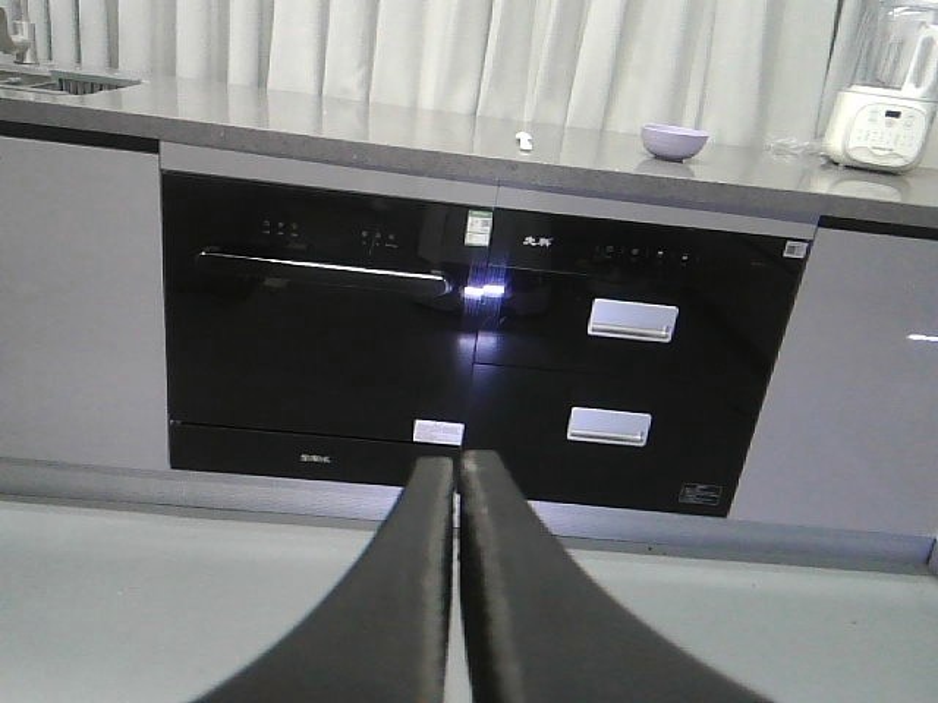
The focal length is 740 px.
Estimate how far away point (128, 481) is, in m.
1.53
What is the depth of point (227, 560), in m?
1.43
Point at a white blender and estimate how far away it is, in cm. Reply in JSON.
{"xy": [880, 101], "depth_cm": 160.4}
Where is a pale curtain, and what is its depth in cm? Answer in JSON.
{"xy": [438, 46], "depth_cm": 178.8}
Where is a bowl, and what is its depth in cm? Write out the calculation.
Location: (676, 139)
Edge pixels: (643, 140), (702, 147)
Apparent size = sqrt((702 - 643)^2 + (147 - 140)^2) = 59 px
Physical size ≈ 11.2 cm
Distance from the camera = focal length * physical size / apparent size = 740 * 11.2 / 59 = 140.5 cm
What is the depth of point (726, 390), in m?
1.46
